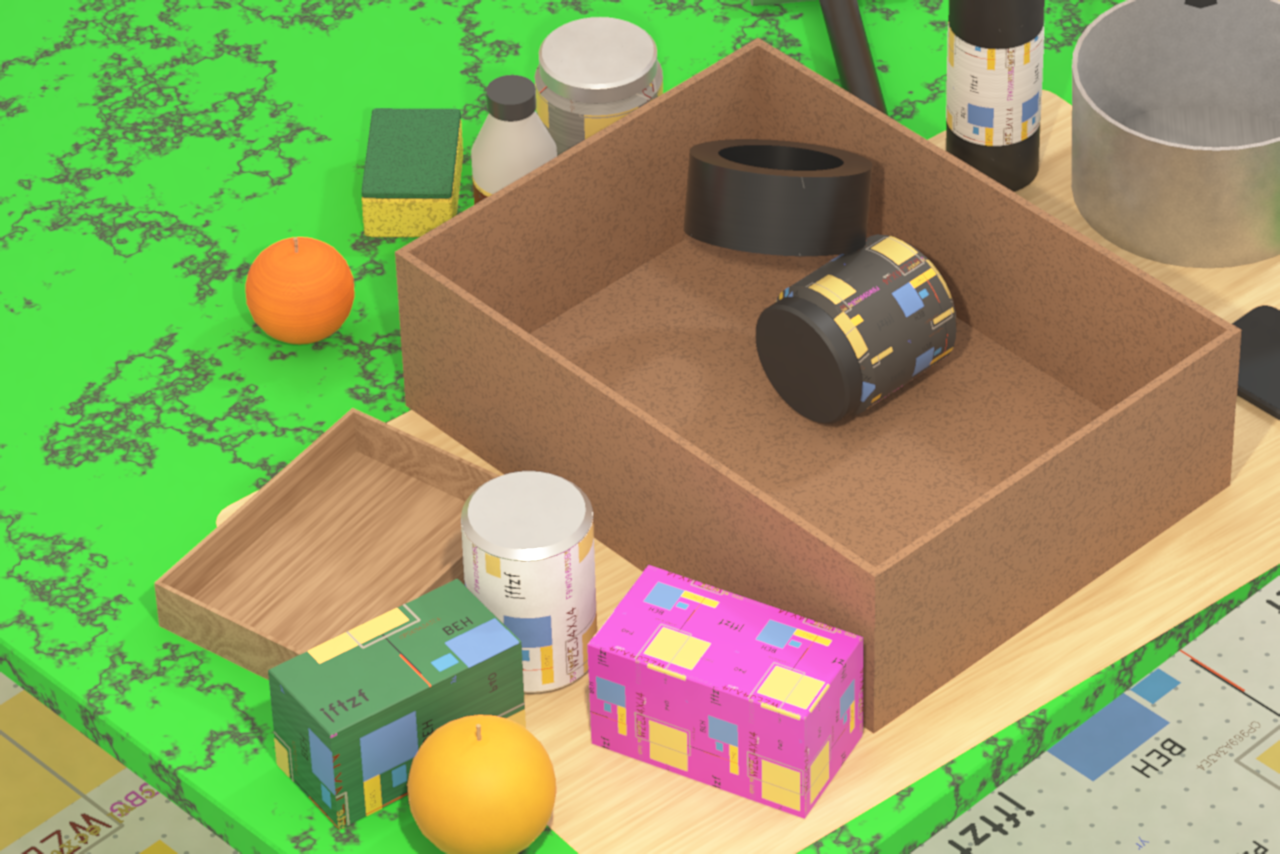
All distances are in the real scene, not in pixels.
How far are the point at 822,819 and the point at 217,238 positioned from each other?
641 mm

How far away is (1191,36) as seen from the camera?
3.265 meters

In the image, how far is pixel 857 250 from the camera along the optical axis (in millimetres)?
3050

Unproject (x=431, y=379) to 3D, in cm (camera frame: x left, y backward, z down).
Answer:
(12.5, -306.0, -2.8)

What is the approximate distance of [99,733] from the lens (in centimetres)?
291.2

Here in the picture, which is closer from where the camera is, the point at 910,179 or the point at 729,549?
the point at 729,549

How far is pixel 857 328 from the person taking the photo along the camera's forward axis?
118.88 inches

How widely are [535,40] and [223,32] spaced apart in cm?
20.8

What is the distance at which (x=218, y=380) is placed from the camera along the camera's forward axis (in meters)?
3.121

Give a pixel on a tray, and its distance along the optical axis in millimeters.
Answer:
(324,546), 3000 millimeters

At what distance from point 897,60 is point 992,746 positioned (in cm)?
64.4

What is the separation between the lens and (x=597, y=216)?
10.284 ft

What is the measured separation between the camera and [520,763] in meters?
2.766

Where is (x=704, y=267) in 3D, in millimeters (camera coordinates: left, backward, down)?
(-40, -3188, -100)

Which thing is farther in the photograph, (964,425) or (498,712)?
(964,425)

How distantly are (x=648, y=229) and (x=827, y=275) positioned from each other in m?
0.174

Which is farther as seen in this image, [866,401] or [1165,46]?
[1165,46]

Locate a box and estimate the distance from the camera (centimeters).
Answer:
(390, 697), 279.8 centimeters

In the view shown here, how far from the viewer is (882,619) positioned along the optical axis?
2822 mm
